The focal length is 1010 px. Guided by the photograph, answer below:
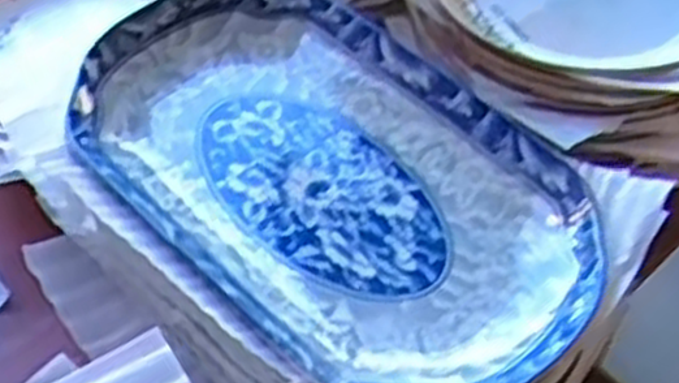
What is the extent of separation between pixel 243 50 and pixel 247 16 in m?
0.02

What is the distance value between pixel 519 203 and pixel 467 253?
0.04 metres

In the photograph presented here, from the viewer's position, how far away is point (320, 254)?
52.7 cm

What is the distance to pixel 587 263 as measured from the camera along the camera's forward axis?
0.50 meters

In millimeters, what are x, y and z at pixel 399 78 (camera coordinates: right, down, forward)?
(35, -65, 584)

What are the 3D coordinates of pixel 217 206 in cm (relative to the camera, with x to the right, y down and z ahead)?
(-6.6, 0.8, 54.6)

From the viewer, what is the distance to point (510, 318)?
0.50 m

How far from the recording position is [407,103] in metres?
0.58

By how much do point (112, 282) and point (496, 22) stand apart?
0.948 feet

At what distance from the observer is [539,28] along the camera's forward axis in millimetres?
671

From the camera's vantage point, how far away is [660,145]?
0.58 metres

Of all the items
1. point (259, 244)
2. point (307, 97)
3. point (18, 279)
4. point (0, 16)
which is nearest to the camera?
point (259, 244)

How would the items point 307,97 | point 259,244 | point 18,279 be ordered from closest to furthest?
1. point 259,244
2. point 307,97
3. point 18,279

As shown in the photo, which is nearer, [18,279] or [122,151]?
[122,151]

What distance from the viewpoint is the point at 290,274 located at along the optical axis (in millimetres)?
514

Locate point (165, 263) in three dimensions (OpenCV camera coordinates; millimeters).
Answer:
(-85, 35, 490)

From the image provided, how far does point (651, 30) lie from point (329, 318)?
281 mm

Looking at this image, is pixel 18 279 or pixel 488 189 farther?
pixel 18 279

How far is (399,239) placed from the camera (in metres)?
0.54

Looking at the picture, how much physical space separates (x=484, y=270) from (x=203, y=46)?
22.3 cm

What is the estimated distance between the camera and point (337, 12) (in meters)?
0.61

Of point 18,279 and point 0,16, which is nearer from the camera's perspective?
point 18,279

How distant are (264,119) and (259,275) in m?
0.11
